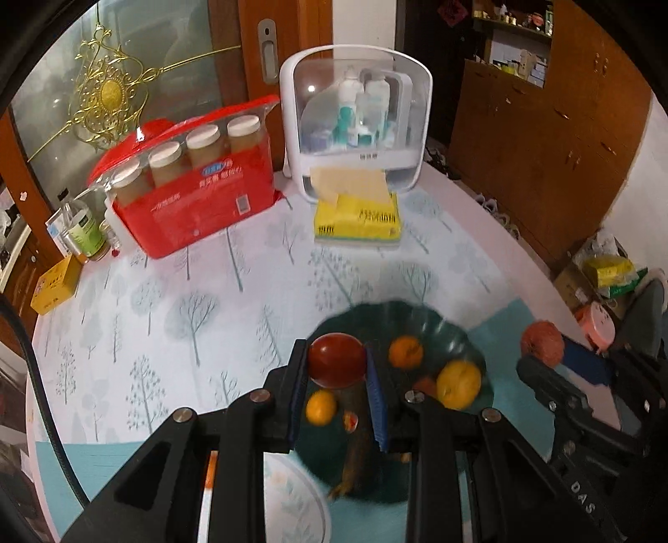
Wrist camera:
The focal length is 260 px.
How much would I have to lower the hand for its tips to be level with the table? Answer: 169 millimeters
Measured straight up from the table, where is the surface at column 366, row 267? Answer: 0 millimeters
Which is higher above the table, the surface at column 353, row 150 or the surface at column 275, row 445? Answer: The surface at column 275, row 445
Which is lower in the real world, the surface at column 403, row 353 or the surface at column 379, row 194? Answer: The surface at column 403, row 353
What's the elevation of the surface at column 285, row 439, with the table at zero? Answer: 216 millimeters
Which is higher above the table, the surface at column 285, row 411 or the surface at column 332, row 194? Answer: The surface at column 285, row 411
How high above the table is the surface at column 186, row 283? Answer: 0 millimeters
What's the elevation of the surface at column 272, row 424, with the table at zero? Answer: 213 millimeters
